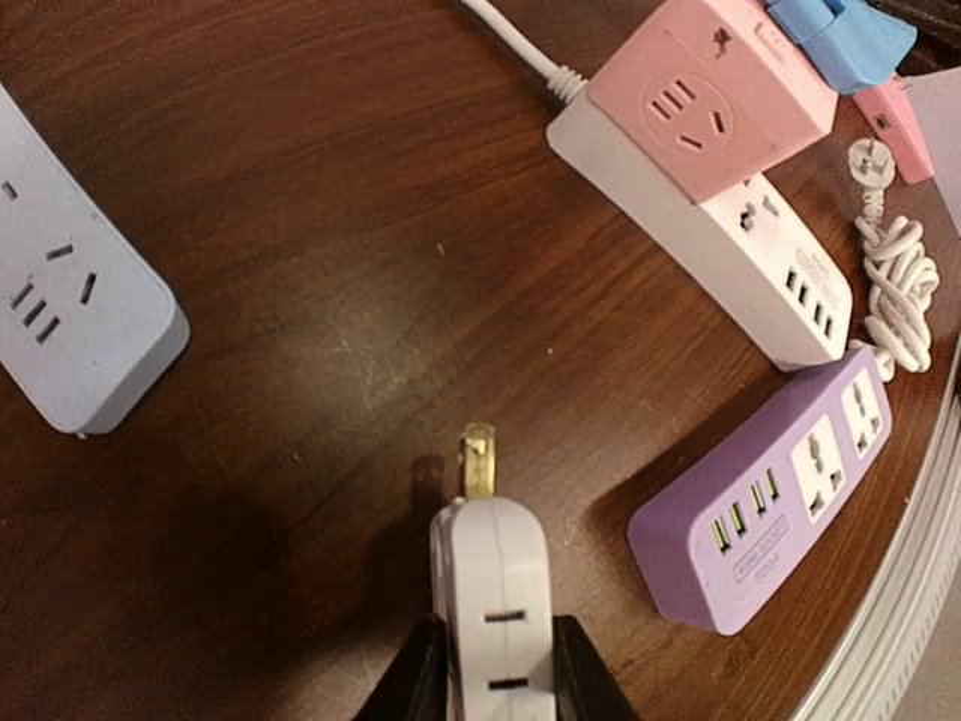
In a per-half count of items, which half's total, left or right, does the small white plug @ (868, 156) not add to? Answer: left
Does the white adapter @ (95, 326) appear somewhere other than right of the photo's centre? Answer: yes
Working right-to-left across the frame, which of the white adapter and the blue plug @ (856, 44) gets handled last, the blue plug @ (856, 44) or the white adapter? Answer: the white adapter
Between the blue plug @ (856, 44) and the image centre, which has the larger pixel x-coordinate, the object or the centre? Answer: the object
